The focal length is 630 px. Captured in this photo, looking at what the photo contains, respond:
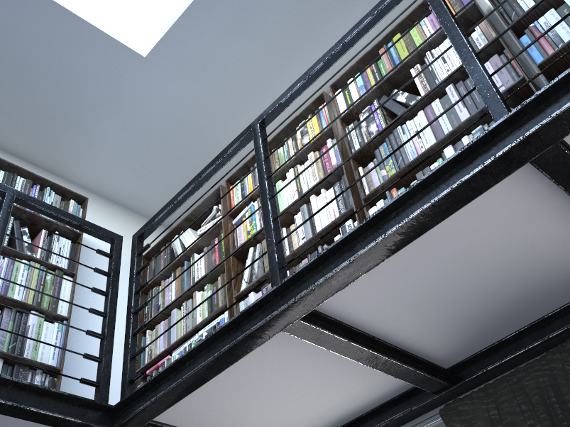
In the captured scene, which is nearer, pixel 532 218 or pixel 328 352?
pixel 532 218

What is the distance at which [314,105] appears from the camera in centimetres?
348

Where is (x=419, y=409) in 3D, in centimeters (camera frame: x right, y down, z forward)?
(51, 74, 246)

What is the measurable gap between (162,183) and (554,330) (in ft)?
9.29

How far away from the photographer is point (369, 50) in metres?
3.25

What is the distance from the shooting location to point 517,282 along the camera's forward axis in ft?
6.68

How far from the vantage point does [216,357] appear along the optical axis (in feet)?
6.60

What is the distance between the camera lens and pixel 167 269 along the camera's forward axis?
3.94m

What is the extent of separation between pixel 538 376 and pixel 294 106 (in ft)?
7.65

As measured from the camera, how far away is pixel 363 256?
5.63ft

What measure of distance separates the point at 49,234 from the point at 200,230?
2.87 feet

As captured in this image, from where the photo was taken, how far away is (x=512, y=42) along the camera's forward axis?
2.84 meters

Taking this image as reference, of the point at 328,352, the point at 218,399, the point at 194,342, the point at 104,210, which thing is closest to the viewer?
the point at 328,352

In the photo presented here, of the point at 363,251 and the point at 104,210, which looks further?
the point at 104,210

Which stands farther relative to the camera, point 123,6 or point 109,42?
point 123,6

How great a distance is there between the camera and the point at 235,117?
3968mm

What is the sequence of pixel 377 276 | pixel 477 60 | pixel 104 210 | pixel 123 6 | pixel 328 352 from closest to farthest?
pixel 477 60 → pixel 377 276 → pixel 328 352 → pixel 123 6 → pixel 104 210

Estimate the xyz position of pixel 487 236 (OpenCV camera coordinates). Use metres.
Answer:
(0.58, 0.07, 1.84)

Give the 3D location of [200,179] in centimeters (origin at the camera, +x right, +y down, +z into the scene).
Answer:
(-36, -15, 265)

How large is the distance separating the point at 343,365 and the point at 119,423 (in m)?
0.83

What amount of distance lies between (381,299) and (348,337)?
0.63ft

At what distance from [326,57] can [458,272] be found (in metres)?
0.90

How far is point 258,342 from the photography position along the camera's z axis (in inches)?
77.8
